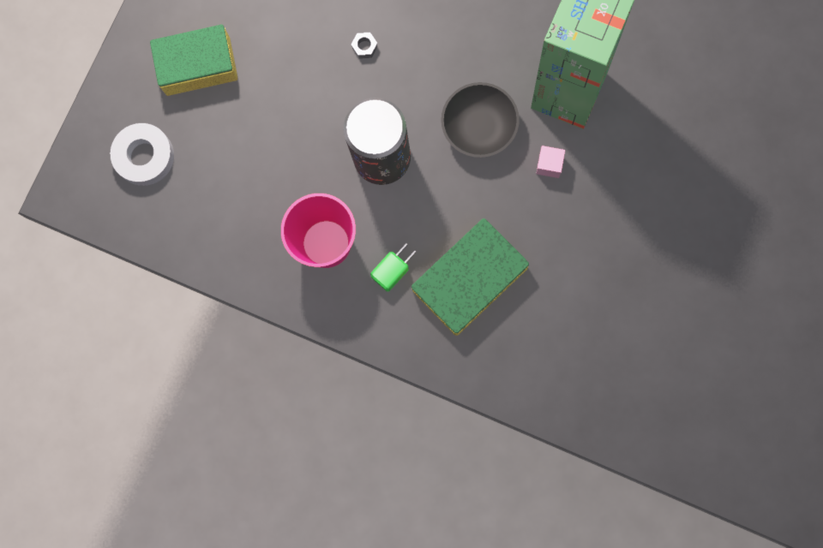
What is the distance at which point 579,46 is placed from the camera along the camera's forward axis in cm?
111.2

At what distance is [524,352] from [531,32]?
0.374 m

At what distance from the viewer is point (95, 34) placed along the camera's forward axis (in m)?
2.203

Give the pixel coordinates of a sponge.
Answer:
(194,60)

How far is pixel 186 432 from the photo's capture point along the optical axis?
2.067 metres

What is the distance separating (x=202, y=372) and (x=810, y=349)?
3.813 feet

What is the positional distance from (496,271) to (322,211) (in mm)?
205

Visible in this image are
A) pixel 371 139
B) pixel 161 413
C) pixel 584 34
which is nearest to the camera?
pixel 584 34

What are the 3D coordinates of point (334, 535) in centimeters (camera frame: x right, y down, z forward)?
(-13.5, 46.2, 202.6)

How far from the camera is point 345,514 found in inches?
79.98

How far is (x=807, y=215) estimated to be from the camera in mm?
1290

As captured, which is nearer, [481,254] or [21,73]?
[481,254]

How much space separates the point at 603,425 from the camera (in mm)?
1260

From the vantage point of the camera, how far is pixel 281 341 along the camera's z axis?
2.088 m

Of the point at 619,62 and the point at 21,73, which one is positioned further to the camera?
the point at 21,73

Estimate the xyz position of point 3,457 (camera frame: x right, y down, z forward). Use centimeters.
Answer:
(-73.7, 33.2, 207.4)

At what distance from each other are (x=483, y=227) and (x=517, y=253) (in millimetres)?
48

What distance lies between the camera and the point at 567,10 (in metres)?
1.119
